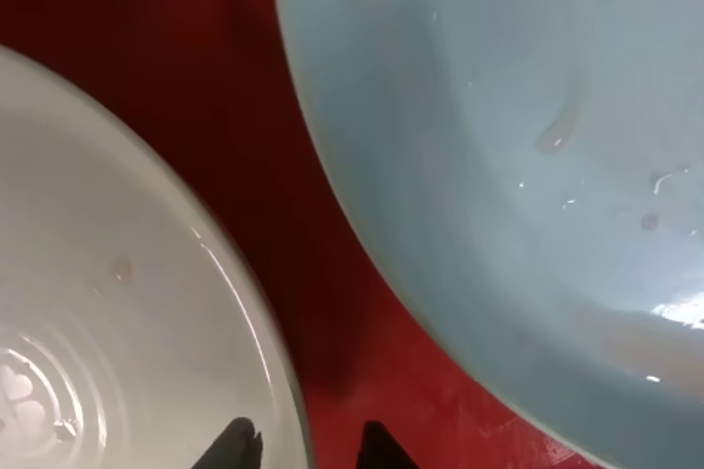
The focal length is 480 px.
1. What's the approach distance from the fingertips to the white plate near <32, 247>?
Roughly 4.0 cm ahead of the tips.
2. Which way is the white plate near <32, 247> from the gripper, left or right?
The answer is left.
